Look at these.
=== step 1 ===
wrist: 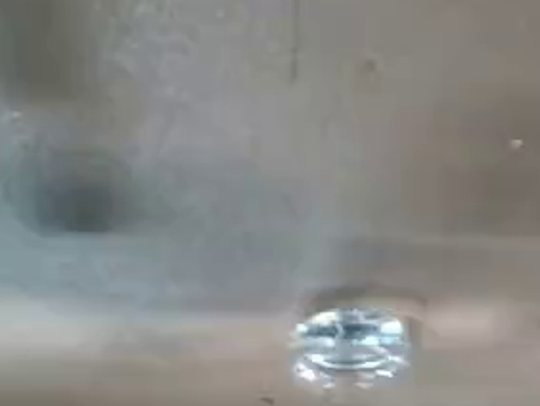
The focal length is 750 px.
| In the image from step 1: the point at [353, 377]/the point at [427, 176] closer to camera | point at [427, 176] |
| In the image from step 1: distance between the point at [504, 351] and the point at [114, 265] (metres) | 0.099 |
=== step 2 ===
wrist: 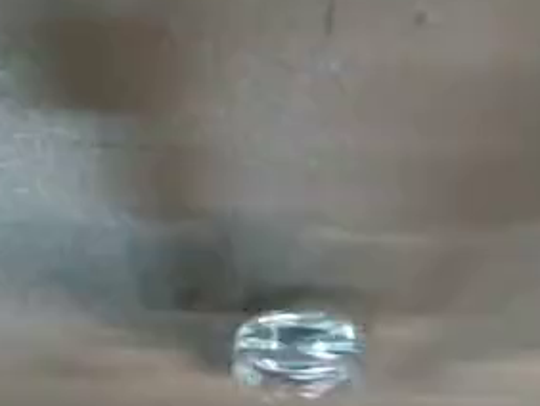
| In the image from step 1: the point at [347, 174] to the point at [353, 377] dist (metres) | 0.073 |
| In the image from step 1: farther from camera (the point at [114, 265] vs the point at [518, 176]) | point at [114, 265] |
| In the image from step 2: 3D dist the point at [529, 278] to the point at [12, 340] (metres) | 0.110 |
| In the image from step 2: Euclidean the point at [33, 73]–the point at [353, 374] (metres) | 0.113 |
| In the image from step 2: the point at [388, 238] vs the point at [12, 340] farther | point at [12, 340] |
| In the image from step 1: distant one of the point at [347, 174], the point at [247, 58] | point at [347, 174] |
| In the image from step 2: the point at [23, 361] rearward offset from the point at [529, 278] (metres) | 0.043 |
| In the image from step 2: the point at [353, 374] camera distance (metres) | 0.177 |
